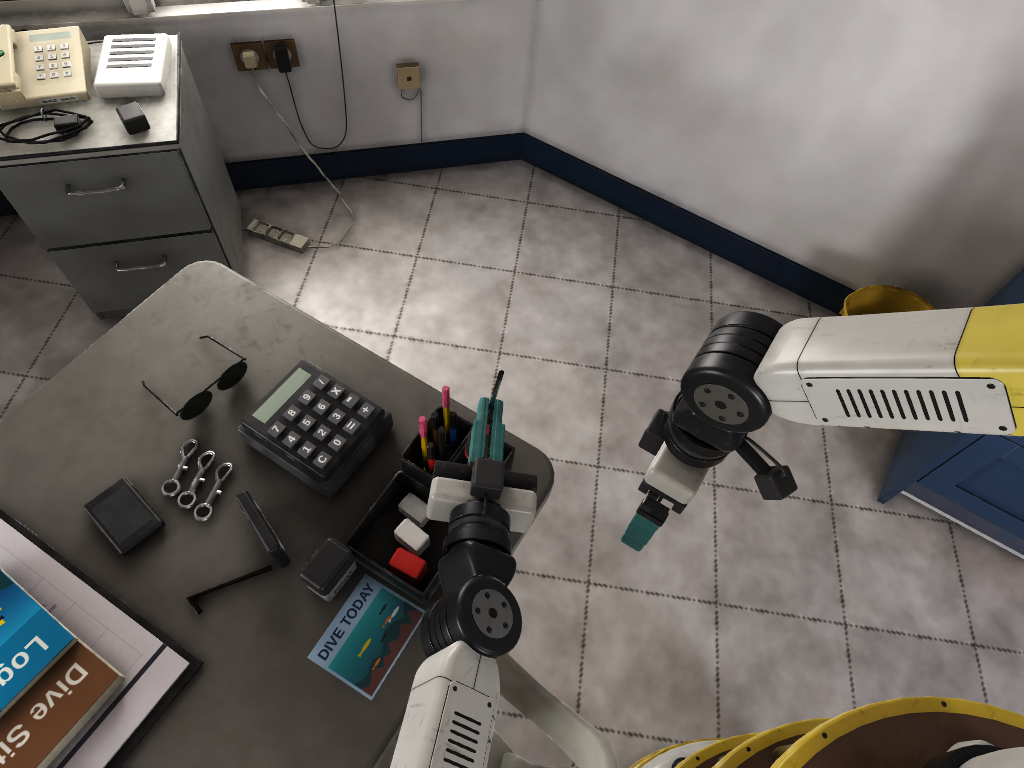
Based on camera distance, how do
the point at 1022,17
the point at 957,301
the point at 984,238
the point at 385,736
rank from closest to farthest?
the point at 385,736 < the point at 1022,17 < the point at 984,238 < the point at 957,301

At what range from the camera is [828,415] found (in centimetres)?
47.8

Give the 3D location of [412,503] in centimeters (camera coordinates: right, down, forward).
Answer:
(-14.1, 16.9, 96.2)

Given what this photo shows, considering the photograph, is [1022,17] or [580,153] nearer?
[1022,17]

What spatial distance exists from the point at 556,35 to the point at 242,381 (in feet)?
5.016

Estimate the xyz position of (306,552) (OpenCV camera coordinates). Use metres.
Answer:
(-0.285, 0.234, 0.944)

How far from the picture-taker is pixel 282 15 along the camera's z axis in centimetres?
186.5

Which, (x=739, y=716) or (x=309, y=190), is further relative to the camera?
(x=309, y=190)

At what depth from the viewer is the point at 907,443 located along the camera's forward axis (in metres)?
1.880

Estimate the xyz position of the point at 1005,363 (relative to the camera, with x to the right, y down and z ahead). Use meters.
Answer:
(0.275, -0.011, 0.379)

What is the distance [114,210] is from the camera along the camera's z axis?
1667mm

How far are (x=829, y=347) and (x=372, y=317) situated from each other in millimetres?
1735

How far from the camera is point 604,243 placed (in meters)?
2.290

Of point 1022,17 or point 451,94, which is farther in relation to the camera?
point 451,94

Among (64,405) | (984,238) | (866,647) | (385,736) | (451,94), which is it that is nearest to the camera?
(385,736)

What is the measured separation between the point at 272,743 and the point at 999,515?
66.55 inches

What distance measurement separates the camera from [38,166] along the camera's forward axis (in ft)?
4.994

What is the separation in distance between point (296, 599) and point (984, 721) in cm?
82.3

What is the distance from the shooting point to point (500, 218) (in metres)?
2.318

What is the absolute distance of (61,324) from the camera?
198.0 centimetres

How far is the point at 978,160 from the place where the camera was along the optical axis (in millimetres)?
1654

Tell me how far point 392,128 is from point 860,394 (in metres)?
2.092

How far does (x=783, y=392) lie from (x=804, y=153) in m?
1.655
